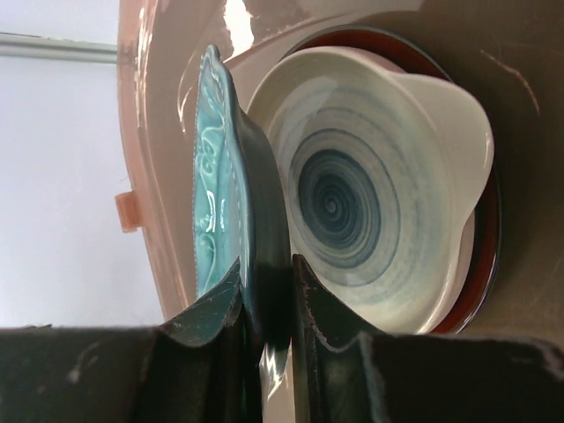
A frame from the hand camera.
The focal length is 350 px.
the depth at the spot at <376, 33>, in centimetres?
16.7
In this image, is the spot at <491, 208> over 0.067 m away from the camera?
yep
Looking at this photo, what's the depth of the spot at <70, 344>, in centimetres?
3.3
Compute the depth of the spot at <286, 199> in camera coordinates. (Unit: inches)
10.4
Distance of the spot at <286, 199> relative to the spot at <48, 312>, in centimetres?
65.8
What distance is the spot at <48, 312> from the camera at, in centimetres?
67.9
